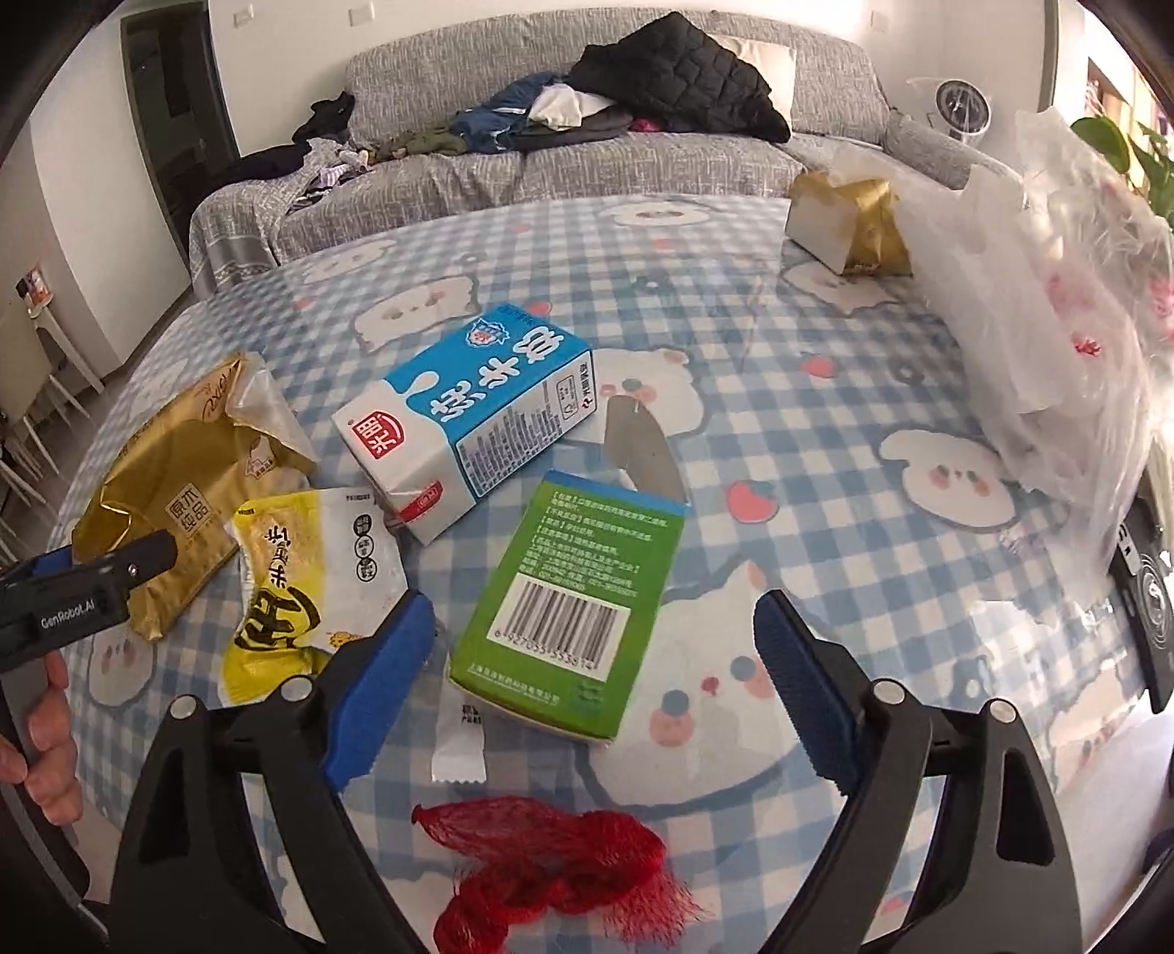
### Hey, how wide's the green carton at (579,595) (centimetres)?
It's about 5 cm across.

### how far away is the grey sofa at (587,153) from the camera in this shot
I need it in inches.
Maybe 31 in.

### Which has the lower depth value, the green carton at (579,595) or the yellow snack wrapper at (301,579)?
The green carton is closer.

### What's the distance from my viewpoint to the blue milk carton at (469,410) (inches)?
About 7 in from the camera.

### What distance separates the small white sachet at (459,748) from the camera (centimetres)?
The depth is 11 cm.

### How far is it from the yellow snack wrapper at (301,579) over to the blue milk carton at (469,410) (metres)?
Straight line: 0.10 m.

